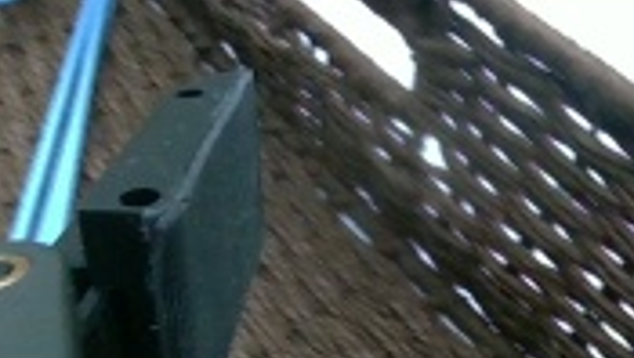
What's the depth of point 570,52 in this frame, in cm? 18.2 centimetres.
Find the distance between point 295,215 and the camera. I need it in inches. 11.3 inches.
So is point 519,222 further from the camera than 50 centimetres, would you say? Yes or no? No.
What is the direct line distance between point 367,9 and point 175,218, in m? 0.167 metres.
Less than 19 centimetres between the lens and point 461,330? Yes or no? No.
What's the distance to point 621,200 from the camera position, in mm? 182 millimetres.
